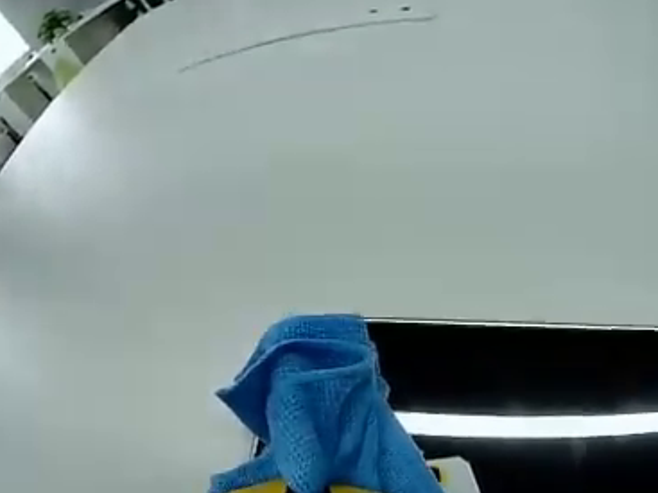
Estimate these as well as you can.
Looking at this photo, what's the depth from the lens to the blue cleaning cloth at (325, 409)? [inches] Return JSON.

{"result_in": 3.8}

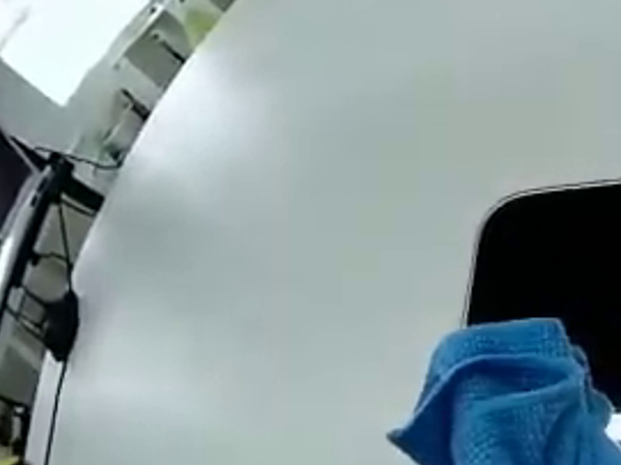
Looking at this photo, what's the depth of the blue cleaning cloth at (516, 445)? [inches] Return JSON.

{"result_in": 3.4}

